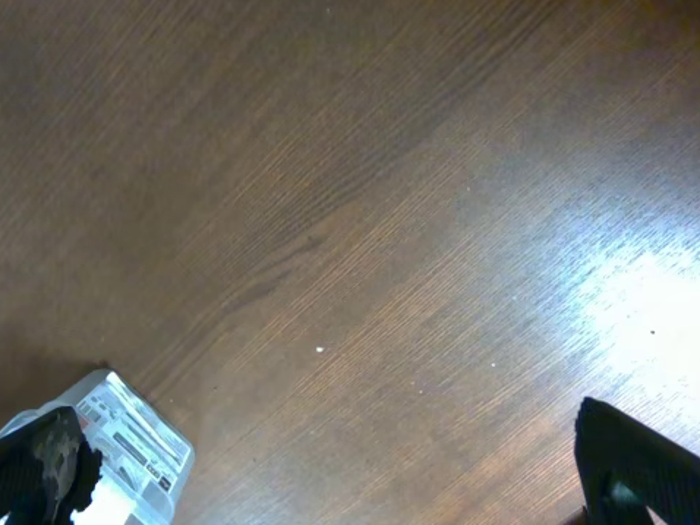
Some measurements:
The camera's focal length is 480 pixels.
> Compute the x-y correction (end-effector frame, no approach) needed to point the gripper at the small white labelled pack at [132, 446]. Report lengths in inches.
Translate 5.2 in to the left and 7.8 in down.
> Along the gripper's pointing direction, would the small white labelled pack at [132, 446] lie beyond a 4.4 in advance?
yes
